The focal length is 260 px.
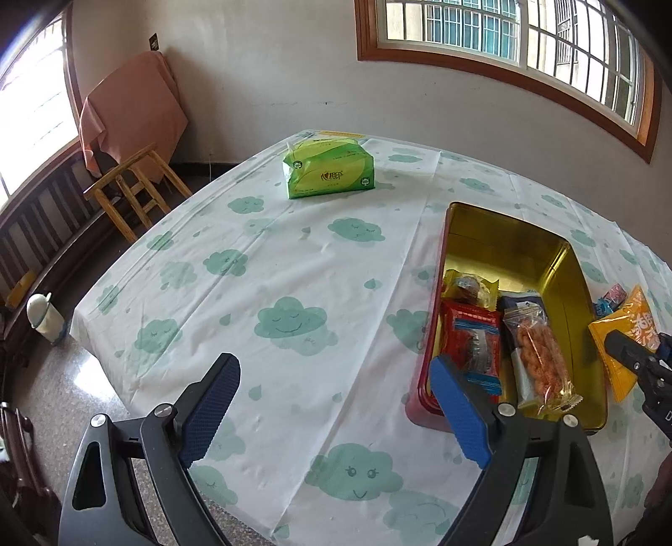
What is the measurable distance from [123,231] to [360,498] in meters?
1.053

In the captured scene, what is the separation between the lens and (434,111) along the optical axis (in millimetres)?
915

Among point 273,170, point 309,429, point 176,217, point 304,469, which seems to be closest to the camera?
point 304,469

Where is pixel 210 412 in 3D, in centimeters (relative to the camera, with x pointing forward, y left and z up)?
(7.8, 4.5, -4.6)

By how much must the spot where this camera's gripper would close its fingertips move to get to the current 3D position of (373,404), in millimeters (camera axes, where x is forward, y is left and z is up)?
(51, -30, -56)

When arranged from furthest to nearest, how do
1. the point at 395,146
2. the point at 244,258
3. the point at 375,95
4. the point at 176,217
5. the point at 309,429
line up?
1. the point at 375,95
2. the point at 395,146
3. the point at 176,217
4. the point at 244,258
5. the point at 309,429

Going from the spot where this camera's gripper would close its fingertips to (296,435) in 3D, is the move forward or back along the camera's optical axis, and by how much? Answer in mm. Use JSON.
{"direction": "forward", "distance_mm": 37}

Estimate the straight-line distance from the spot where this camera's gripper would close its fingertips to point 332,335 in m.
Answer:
0.094

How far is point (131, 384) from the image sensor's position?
0.621 ft

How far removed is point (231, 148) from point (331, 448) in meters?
1.980

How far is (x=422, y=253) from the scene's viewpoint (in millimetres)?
283

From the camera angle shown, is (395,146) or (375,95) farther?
(375,95)

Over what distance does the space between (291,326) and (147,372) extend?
0.160 m

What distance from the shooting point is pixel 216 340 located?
0.224 m

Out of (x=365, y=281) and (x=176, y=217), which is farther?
(x=176, y=217)

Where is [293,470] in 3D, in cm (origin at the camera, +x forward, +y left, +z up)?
(15.0, 2.9, -13.2)

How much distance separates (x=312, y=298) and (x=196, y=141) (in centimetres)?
219.2

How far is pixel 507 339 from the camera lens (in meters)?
0.196

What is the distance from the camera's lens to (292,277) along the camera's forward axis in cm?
27.0

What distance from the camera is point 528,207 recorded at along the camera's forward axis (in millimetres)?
352

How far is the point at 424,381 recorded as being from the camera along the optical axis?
0.464 feet

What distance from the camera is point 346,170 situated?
351 millimetres

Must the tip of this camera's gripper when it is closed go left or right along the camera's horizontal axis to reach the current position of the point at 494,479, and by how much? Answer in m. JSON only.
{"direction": "right", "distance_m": 0.040}

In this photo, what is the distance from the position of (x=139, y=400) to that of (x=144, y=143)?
2.028m

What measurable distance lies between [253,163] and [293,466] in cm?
53.8

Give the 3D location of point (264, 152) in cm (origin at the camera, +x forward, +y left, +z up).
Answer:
(53.3, 16.3, 31.1)

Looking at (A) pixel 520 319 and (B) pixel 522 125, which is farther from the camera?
(B) pixel 522 125
